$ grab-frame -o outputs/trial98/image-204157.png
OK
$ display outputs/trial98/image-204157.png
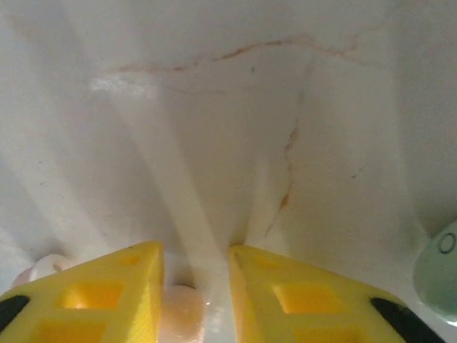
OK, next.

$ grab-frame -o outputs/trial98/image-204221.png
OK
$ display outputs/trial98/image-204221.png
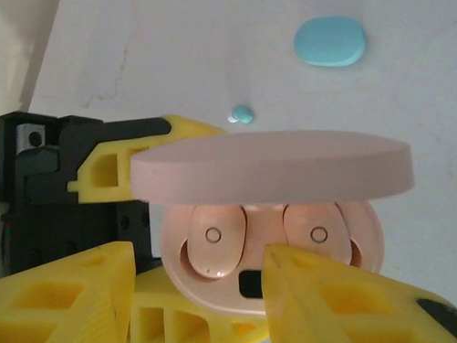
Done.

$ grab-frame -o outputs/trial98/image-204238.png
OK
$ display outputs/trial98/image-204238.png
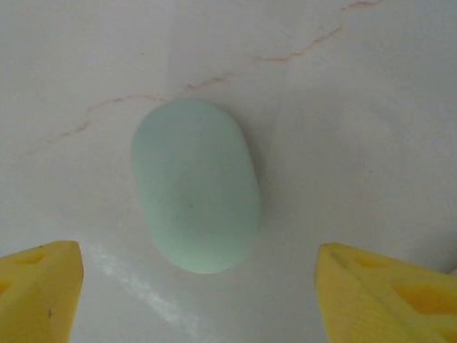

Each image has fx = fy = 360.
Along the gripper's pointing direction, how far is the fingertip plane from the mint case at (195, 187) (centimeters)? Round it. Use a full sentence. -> To be level with the mint case at (195, 187), the gripper must still advance 3 centimetres.
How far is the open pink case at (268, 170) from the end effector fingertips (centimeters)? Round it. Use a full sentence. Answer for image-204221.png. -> The open pink case at (268, 170) sits 4 centimetres from the gripper's fingertips.
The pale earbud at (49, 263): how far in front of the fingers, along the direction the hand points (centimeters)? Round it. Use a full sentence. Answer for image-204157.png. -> Along where the gripper points, the separation between its tips and the pale earbud at (49, 263) is 1 centimetre.
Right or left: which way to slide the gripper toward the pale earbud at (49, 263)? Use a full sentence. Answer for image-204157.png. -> Compared with the jaws, the pale earbud at (49, 263) is off to the left.
